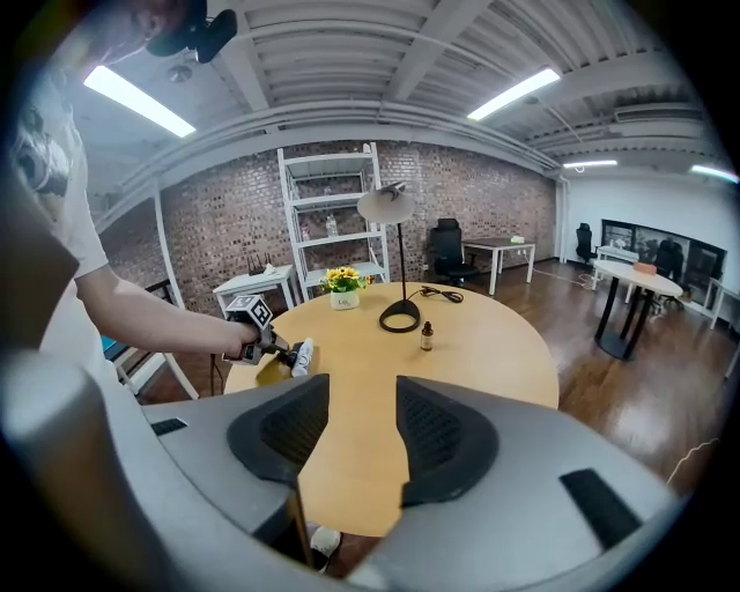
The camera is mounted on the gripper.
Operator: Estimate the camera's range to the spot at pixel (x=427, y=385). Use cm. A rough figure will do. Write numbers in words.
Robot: Nine centimetres
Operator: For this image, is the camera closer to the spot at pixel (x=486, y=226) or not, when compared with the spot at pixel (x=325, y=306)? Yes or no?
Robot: No
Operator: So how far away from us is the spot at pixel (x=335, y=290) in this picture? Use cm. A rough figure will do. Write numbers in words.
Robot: Seventy-five centimetres
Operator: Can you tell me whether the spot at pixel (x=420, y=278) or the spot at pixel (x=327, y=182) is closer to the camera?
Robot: The spot at pixel (x=327, y=182)
